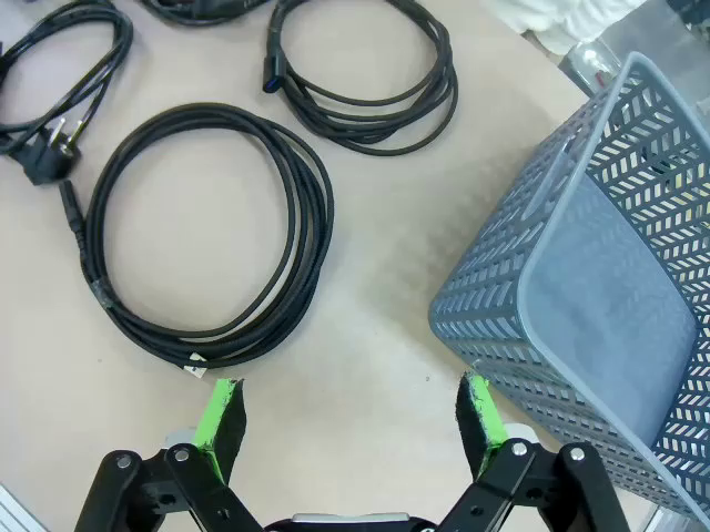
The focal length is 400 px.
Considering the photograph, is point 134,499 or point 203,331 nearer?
point 134,499

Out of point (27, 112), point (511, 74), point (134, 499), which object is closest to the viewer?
point (134, 499)

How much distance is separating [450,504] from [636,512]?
0.236 meters

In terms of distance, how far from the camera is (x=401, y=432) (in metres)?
0.252

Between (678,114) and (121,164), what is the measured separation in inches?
15.15

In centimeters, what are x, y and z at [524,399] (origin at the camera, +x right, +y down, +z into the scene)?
(11.0, 8.1, 23.6)

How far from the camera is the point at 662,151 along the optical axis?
229 mm

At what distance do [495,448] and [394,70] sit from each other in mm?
282

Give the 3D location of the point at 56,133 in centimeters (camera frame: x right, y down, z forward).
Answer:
(-20.0, -9.5, 20.3)

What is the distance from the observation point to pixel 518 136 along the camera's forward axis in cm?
30.3

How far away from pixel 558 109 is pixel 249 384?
1.145 feet

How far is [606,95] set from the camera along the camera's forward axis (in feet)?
0.588

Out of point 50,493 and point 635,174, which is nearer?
point 50,493

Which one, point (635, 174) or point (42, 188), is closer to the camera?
point (42, 188)

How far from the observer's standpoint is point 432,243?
0.274 meters

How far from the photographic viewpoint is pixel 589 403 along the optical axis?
0.475 ft

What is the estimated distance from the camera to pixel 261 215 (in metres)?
0.254

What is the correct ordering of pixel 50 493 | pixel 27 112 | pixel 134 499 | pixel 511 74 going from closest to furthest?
pixel 134 499 → pixel 50 493 → pixel 27 112 → pixel 511 74

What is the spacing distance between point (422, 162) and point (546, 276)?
0.422 ft

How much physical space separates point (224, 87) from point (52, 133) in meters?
0.130

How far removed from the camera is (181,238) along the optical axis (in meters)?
0.242

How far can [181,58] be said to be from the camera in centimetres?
25.8

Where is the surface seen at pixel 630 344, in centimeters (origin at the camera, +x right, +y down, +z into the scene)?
(24.7, 6.2, 29.4)
